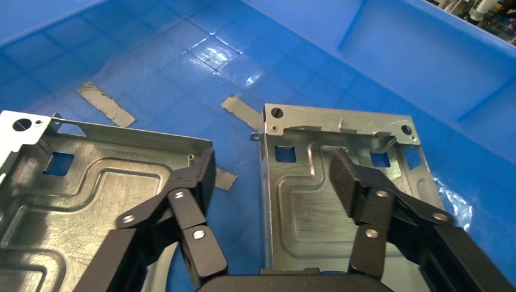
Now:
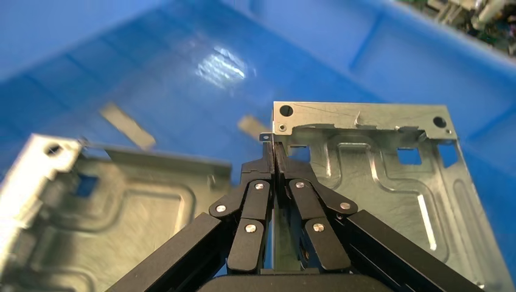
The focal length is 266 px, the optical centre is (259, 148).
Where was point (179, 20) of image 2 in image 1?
[163, 0]
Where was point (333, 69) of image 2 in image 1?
[322, 50]
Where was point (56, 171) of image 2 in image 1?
[27, 147]
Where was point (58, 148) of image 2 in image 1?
[29, 124]
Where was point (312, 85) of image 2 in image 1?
[299, 66]
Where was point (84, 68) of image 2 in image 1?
[61, 45]
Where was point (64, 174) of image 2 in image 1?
[37, 151]
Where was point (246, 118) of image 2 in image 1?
[231, 99]
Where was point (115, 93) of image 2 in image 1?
[94, 72]
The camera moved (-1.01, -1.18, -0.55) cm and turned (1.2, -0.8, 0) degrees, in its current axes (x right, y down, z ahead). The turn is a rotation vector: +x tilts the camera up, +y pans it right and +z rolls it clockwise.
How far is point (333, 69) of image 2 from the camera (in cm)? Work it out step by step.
Same point in image 1: (322, 50)
Lens distortion: small
Corrected for the turn = (322, 50) rotated by (-1.2, 0.8, 0) degrees = (325, 56)
Shift in y = 56 − 69 = -13 px
Pixels from centre = 56 − 148 = -92 px
Depth = (focal length × move down − pixels from centre × move ahead) ÷ shift = (266 × (-1.18) − (-92) × (-0.55)) ÷ (-13) = (-313.88 − 50.6) ÷ (-13) = -364.48 ÷ (-13) = 28.0 cm
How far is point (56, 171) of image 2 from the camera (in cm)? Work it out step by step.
Same point in image 1: (27, 147)
Lens distortion: small
Corrected for the turn = (27, 147) rotated by (-1.2, 0.8, 0) degrees = (33, 153)
Shift in x = 33 − 56 = -23 px
Pixels from centre = 33 − 259 = -226 px
Depth = (focal length × move right − pixels from centre × move ahead) ÷ shift = (266 × (-1.01) − (-226) × (-0.55)) ÷ (-23) = (-268.66 − 124.3) ÷ (-23) = -392.96 ÷ (-23) = 17.1 cm
